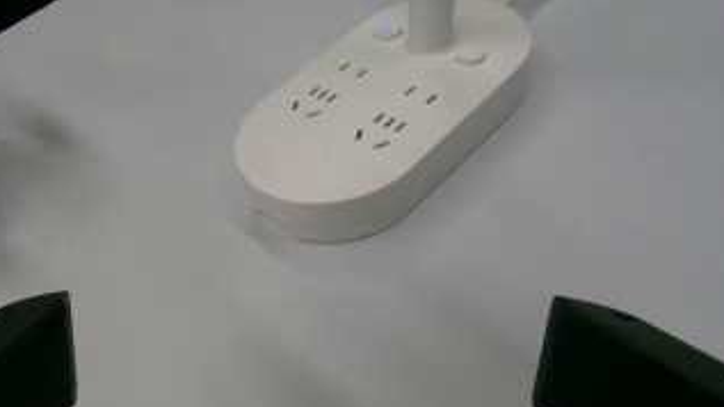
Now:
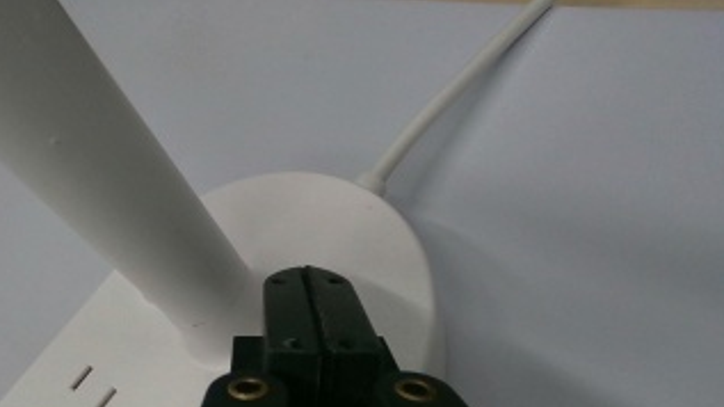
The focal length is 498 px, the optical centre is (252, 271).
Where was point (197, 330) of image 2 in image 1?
[427, 35]
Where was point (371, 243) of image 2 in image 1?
[502, 22]
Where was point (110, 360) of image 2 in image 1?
[361, 60]
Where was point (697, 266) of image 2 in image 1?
[643, 61]
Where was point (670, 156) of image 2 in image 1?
[642, 22]
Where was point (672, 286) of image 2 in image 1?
[630, 68]
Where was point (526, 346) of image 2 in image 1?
[560, 86]
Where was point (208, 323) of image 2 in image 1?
[434, 31]
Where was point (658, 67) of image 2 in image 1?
out of view
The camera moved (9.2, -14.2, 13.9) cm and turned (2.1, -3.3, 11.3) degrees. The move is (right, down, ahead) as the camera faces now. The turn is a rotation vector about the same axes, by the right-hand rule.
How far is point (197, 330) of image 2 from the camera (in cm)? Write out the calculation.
Same point in image 1: (427, 35)
Lens distortion: small
Corrected for the turn = (427, 35) rotated by (-2.1, 3.3, -11.3) degrees = (408, 20)
Shift in y = 20 - 330 = -310 px
Pixels from centre = 20 - 271 = -251 px
Depth = (focal length × move down - pixels from centre × move ahead) / shift = (498 × (-14.2) - (-251) × 13.9) / (-310) = (-7071.6 - (-3488.9)) / (-310) = -3582.7 / (-310) = 11.6 cm
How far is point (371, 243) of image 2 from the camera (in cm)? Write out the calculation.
Same point in image 1: (502, 22)
Lens distortion: small
Corrected for the turn = (502, 22) rotated by (-2.1, 3.3, -11.3) degrees = (480, -9)
Shift in y = -9 - 243 = -252 px
Pixels from centre = -9 - 271 = -280 px
Depth = (focal length × move down - pixels from centre × move ahead) / shift = (498 × (-14.2) - (-280) × 13.9) / (-252) = (-7071.6 - (-3892)) / (-252) = -3179.6 / (-252) = 12.6 cm
